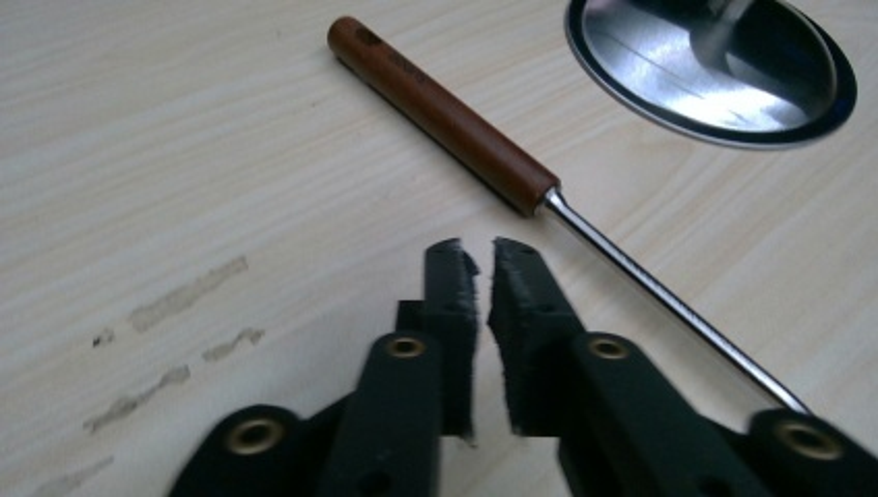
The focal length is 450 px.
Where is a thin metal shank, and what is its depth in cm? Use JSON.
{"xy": [553, 201], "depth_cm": 16.6}
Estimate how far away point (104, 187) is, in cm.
16.7
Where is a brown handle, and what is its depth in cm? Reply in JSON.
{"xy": [471, 139], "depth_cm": 17.4}
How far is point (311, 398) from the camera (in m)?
0.134
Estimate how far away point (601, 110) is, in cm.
20.7
